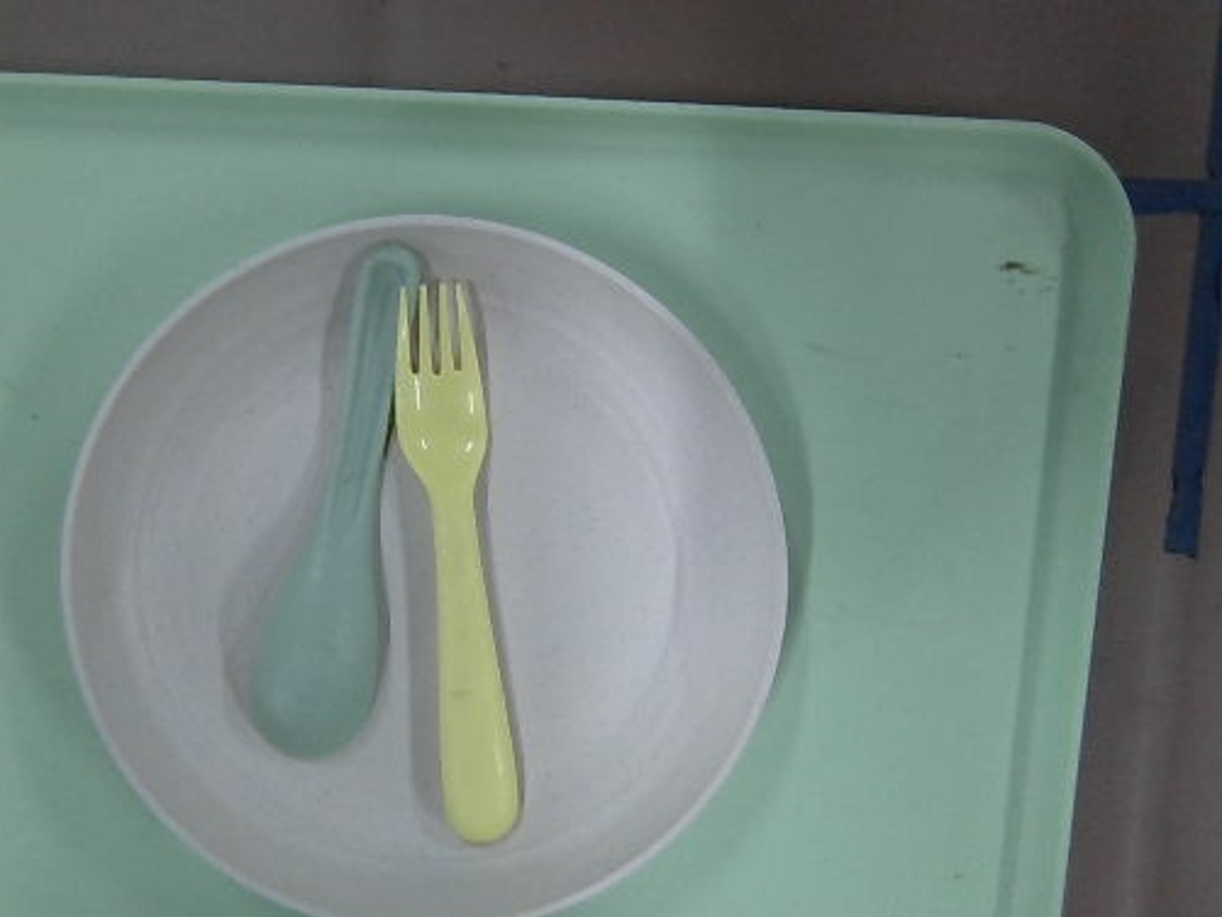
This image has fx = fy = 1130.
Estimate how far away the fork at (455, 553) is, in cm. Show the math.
Actual span: about 16.2 cm
Endpoints: (426, 285), (487, 840)
Span in the image = sqrt((487 - 426)^2 + (840 - 285)^2) = 558 px
Distance = focal length * actual span / span in the image = 1130 * 16.2 / 558 = 32.8 cm
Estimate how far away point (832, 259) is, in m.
0.328
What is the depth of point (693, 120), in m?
0.319
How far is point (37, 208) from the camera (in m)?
0.322
